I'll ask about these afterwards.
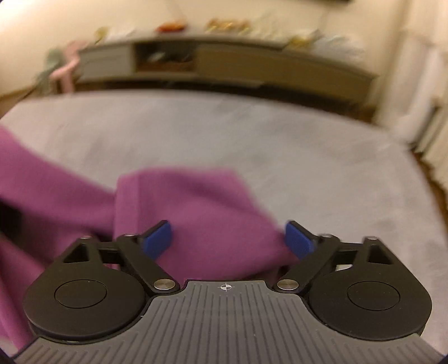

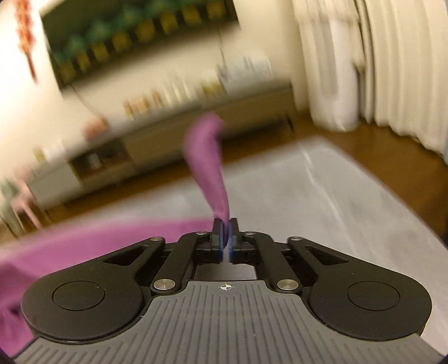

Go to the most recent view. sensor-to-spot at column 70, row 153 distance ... 1238 mm
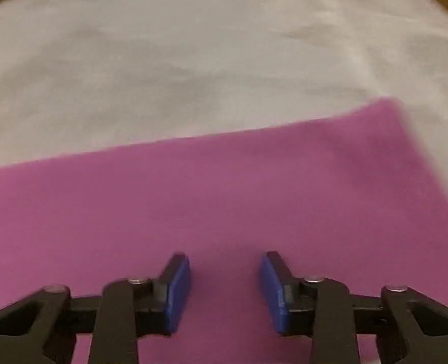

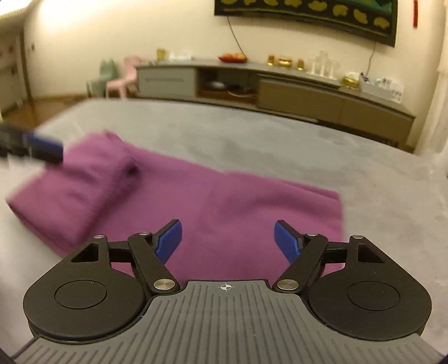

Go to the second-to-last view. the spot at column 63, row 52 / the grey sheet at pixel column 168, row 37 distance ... 101 mm
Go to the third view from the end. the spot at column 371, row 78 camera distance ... 1093 mm
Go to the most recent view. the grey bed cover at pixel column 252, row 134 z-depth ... 407 mm
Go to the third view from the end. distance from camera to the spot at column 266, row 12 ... 1190 mm
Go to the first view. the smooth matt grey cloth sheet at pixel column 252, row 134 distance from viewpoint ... 330 mm
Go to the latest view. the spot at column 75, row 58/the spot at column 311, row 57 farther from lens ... The spot at column 75, row 58
